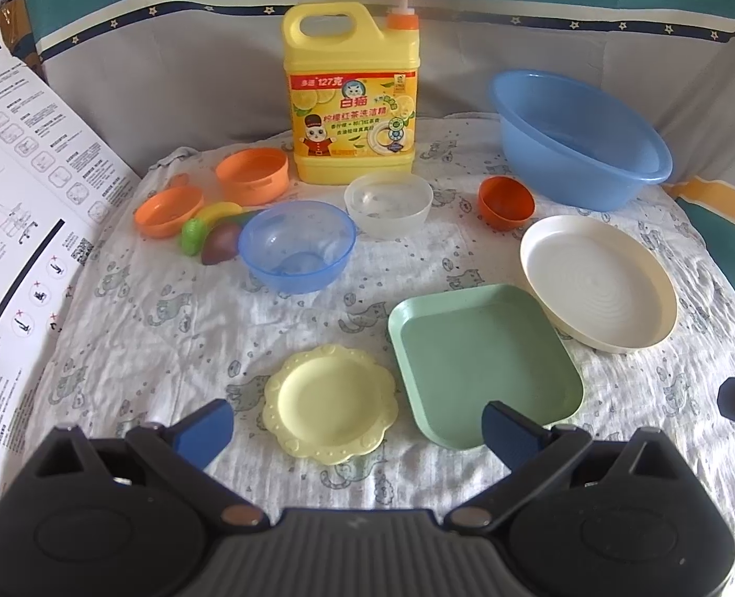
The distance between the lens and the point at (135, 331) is 329 millimeters.
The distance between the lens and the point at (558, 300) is 347 millimeters.
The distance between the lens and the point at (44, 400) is 275 millimeters.
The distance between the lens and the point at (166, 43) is 444 millimeters.
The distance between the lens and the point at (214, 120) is 547 millimeters.
